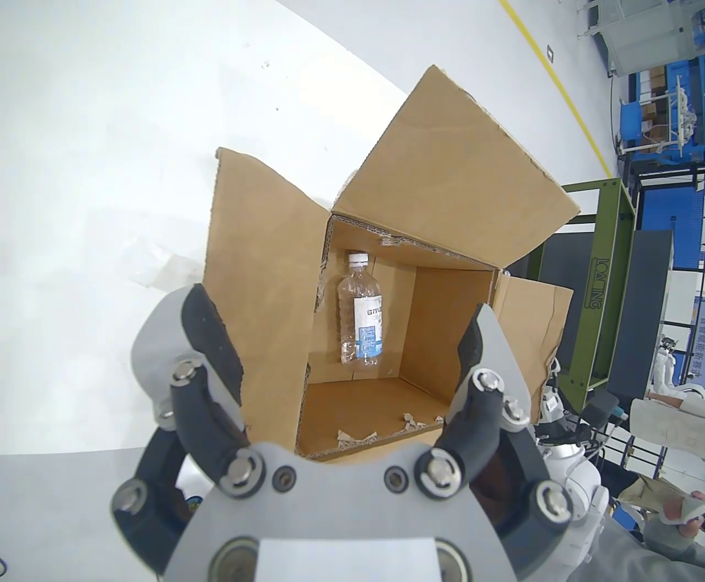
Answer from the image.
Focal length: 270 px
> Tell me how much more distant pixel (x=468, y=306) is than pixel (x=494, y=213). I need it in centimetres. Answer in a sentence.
The additional distance from the camera to pixel (x=468, y=306), beyond pixel (x=494, y=213), is 13.9cm.
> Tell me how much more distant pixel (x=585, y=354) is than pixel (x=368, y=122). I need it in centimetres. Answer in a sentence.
The additional distance from the camera to pixel (x=585, y=354), beyond pixel (x=368, y=122), is 34.6cm.
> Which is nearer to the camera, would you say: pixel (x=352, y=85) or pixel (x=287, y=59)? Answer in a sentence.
In this photo, of pixel (x=352, y=85) and pixel (x=287, y=59), the one closer to the camera is pixel (x=287, y=59).
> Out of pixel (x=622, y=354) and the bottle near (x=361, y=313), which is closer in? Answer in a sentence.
Between the bottle near (x=361, y=313) and pixel (x=622, y=354), the nearer to the camera turns out to be the bottle near (x=361, y=313).
